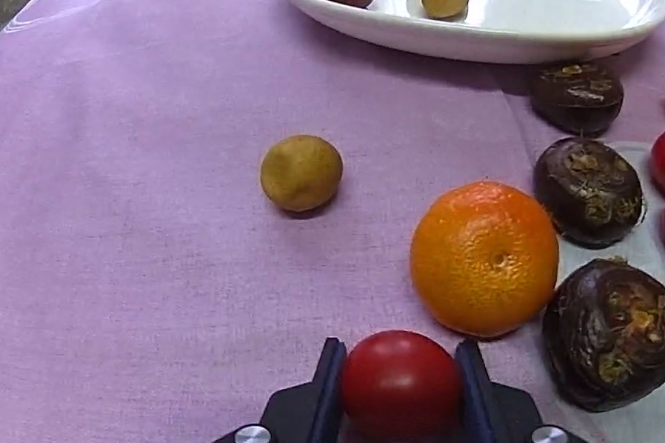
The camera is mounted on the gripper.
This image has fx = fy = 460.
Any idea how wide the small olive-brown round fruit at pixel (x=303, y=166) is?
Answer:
2.8 cm
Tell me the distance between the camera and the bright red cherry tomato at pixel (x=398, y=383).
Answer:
10.1 cm
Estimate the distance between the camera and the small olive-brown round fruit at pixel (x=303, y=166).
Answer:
14.7 cm
